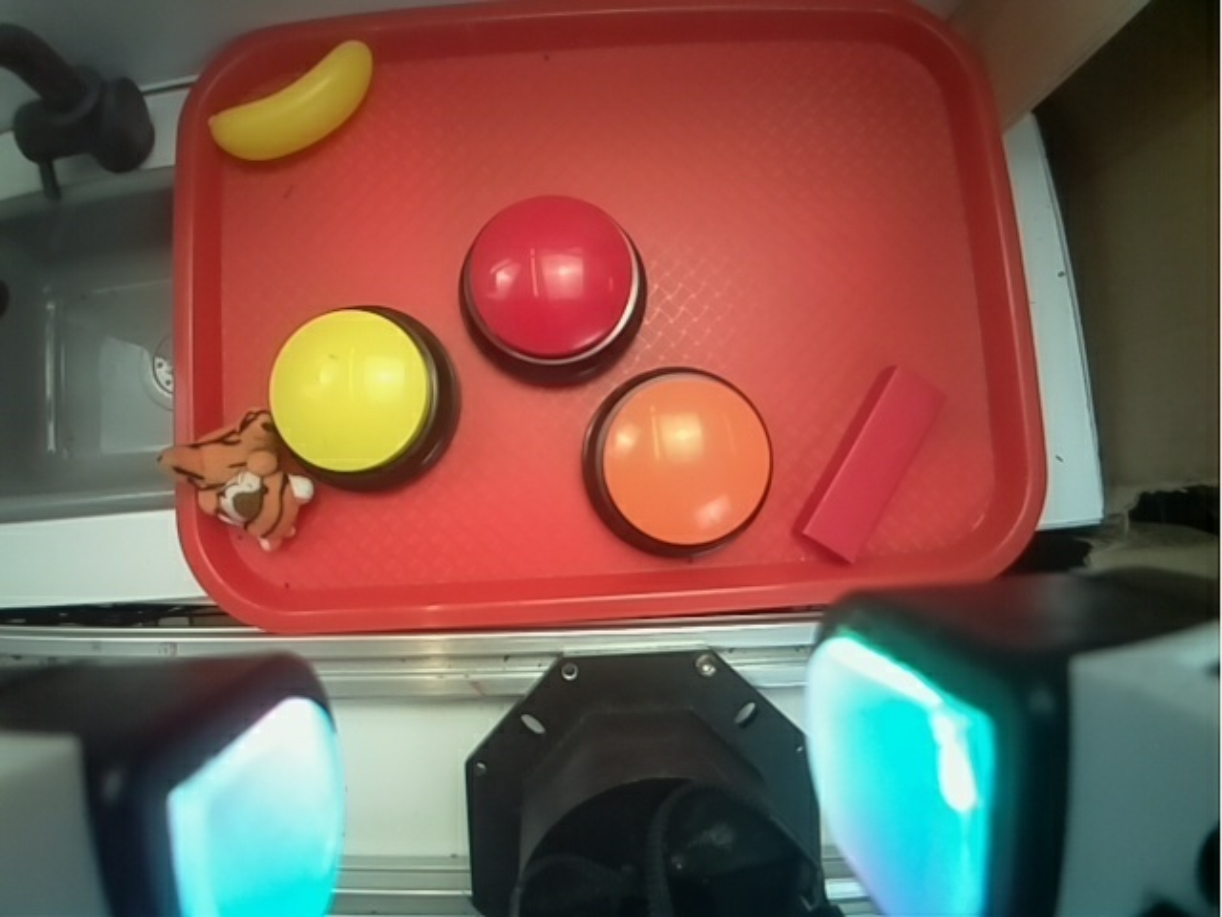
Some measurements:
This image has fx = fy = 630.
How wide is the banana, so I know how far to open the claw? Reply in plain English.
The banana is approximately 0.031 metres in width.
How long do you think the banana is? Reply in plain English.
The physical length of the banana comes to roughly 0.089 metres.
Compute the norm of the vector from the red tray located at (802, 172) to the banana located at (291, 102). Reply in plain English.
The straight-line distance between the red tray and the banana is 0.274 metres.
